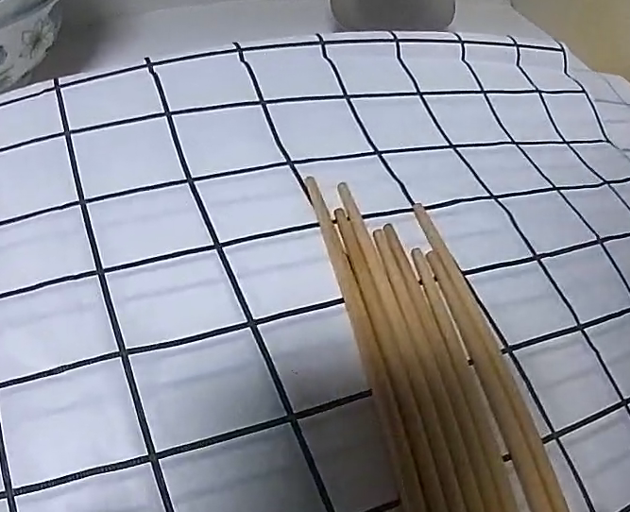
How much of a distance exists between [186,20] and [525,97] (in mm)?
223

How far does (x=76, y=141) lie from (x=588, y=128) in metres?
0.315

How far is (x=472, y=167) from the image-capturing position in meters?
0.298

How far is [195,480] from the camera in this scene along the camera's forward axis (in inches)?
6.49

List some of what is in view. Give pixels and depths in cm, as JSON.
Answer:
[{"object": "checked cloth", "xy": [48, 343], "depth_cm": 18.5}]

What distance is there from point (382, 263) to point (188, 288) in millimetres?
79

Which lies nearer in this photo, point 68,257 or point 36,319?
point 36,319

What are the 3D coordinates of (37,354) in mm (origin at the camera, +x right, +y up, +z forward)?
(-95, -32, 181)

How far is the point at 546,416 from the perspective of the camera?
0.206 metres

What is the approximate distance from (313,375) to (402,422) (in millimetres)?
35

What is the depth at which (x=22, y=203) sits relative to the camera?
0.734 feet

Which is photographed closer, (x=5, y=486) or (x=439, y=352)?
(x=5, y=486)

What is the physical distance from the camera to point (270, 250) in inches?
9.14

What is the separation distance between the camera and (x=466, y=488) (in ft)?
0.582

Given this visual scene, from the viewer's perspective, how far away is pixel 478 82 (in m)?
0.341

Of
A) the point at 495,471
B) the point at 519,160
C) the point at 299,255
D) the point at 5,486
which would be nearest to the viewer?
the point at 5,486

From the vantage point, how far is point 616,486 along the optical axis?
192 millimetres

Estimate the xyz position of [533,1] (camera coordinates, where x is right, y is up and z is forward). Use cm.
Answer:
(20.9, 24.6, 48.2)
